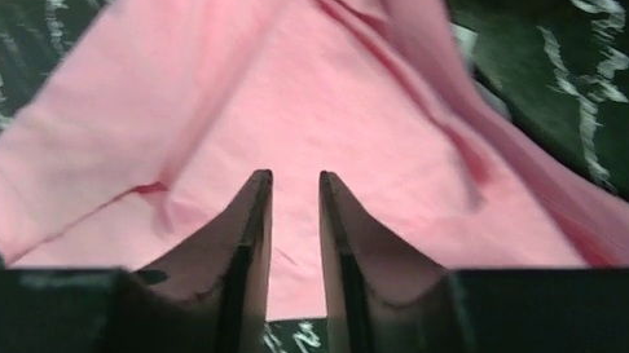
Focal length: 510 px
Input: What's the sideways correction so the jaws line up with the pink cloth at (x=273, y=34)? Roughly is fine.
Output: 0.01m to the left
Input: What's the depth to the pink cloth at (x=273, y=34)?
a: 0.45m
b: 0.21m
Output: b
